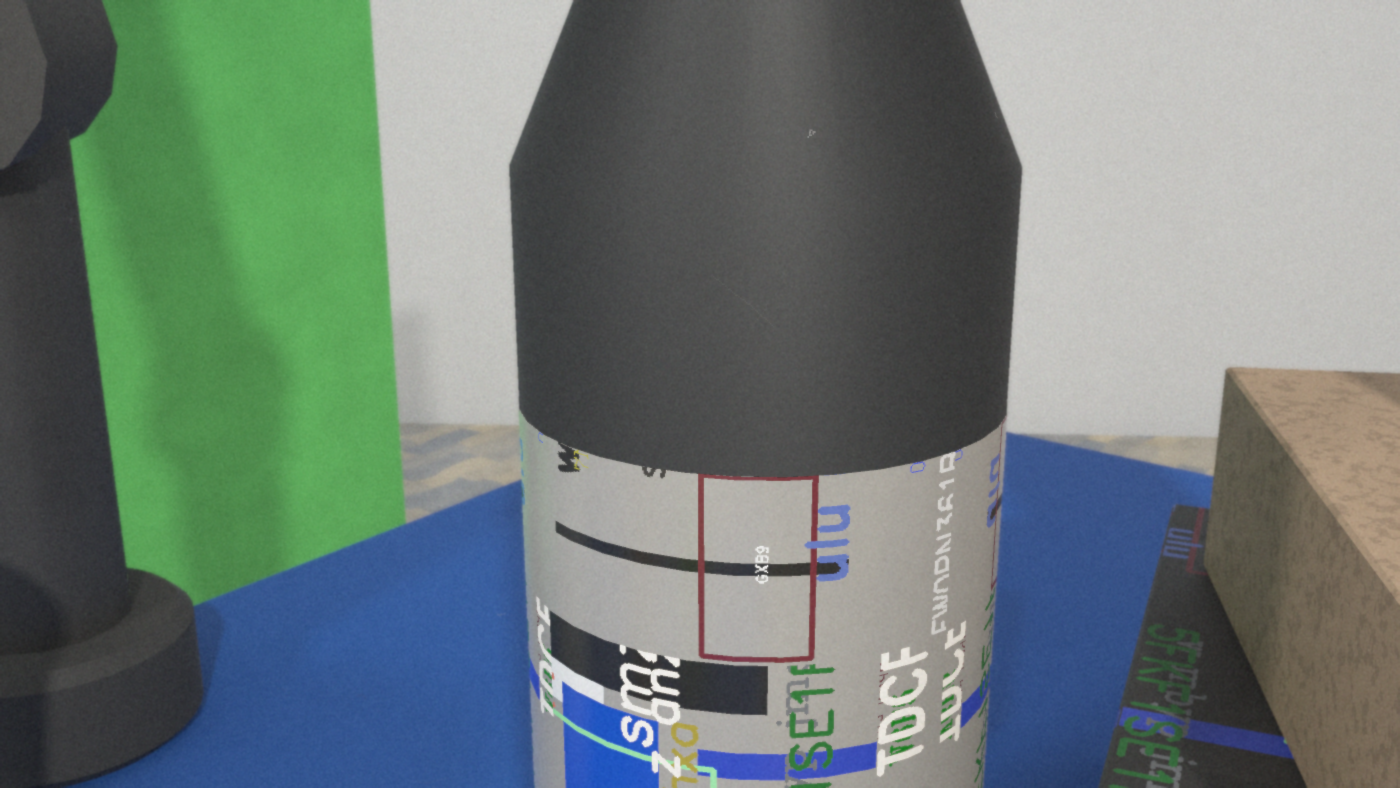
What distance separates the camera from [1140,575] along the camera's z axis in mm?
514

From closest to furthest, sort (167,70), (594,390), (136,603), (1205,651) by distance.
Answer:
1. (594,390)
2. (1205,651)
3. (136,603)
4. (167,70)

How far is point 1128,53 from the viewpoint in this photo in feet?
8.594

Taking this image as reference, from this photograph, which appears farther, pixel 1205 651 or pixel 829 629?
pixel 1205 651

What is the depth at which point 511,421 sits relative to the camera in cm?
290.8

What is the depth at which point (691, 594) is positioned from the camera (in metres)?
0.192

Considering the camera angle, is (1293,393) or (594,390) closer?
(594,390)

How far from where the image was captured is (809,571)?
19.0 cm

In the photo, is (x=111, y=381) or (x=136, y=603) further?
(x=111, y=381)

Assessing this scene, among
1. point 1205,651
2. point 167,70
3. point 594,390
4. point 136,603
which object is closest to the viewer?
point 594,390

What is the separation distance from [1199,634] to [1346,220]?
8.737 feet

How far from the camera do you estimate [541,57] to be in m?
2.687

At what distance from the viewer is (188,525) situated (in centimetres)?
86.5

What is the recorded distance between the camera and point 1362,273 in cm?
271.2

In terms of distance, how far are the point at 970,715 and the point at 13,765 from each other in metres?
0.279

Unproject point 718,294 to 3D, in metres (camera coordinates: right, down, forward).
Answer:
(0.002, -0.013, 0.179)

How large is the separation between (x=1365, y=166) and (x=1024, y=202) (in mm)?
634

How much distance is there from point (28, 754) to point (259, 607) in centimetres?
12.1

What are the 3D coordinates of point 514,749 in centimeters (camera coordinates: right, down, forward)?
(-5.3, 10.1, 40.2)

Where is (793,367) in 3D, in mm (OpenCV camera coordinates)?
(12, -3, 181)

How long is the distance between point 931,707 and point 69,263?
271mm

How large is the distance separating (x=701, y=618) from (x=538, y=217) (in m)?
0.059

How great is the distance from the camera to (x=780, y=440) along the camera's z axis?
0.184 m
